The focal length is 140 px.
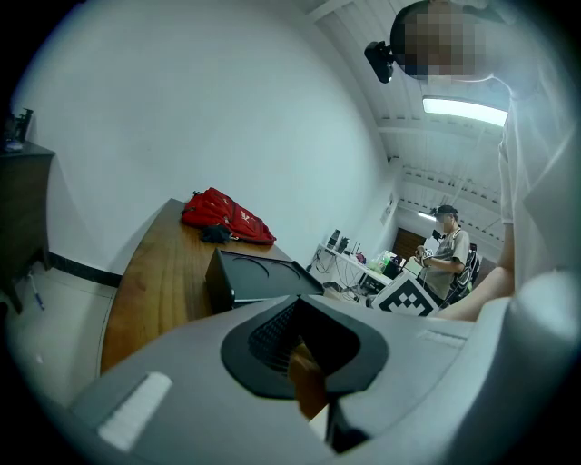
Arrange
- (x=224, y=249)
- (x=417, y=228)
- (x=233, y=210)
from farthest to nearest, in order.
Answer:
(x=417, y=228) → (x=233, y=210) → (x=224, y=249)

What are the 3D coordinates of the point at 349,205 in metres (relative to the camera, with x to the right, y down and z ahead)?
(0.765, -0.356, 1.757)

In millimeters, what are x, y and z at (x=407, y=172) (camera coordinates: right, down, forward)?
(2535, -1327, 2363)

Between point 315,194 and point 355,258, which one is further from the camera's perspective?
point 355,258

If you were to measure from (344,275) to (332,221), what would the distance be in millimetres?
982

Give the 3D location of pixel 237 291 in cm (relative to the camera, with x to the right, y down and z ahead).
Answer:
(-8.4, 9.0, 19.1)

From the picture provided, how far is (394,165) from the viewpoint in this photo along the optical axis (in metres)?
2.157

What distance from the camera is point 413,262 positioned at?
190.5 centimetres

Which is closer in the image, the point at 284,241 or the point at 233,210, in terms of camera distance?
the point at 233,210

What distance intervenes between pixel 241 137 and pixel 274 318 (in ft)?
3.166

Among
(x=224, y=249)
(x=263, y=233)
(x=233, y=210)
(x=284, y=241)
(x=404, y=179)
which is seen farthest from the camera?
(x=404, y=179)

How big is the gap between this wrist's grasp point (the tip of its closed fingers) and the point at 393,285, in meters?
0.131

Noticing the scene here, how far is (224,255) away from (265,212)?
81.1 cm

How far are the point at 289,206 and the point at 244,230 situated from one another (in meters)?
0.610

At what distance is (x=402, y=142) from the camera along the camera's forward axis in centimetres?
170.7

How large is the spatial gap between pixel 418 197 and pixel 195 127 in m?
4.609

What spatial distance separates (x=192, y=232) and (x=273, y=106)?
94.9cm

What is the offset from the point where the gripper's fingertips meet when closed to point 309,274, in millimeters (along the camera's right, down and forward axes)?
(39, 66, 262)

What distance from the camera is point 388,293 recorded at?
148 mm

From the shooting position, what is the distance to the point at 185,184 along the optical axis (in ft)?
2.132

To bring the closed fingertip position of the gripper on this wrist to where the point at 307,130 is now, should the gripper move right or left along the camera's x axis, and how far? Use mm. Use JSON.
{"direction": "right", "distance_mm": 114}

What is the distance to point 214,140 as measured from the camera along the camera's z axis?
0.646m

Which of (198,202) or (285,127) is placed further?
(285,127)

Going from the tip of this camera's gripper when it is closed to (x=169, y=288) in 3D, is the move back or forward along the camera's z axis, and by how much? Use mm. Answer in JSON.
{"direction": "forward", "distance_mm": 79}

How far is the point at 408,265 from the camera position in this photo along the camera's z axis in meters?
1.965

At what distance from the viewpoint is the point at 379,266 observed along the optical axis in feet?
4.546

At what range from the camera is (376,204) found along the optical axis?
2.224m
